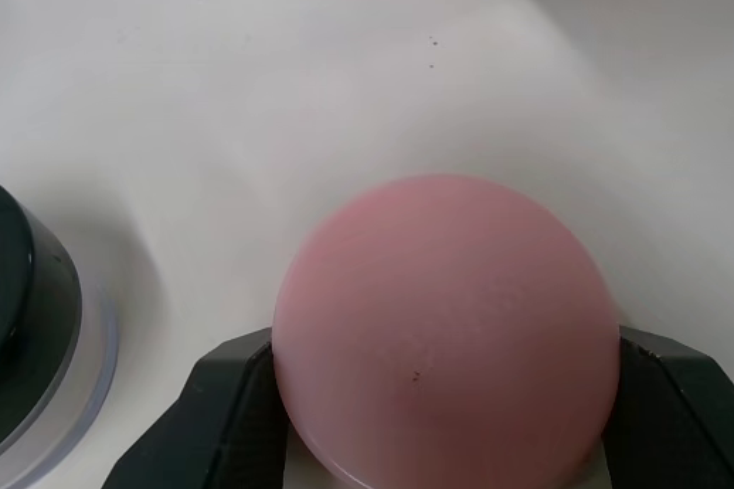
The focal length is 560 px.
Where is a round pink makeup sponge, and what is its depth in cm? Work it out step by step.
Location: (448, 330)
Edge pixels: (274, 346), (618, 346)
Span in pixels = 618 - 274 = 344 px
Physical span ≈ 5.4 cm
Depth = focal length × physical span / span in pixels = 560 × 5.4 / 344 = 8.8 cm
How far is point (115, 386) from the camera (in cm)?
10.2
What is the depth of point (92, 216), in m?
0.123
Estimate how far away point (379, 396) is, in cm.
8.3
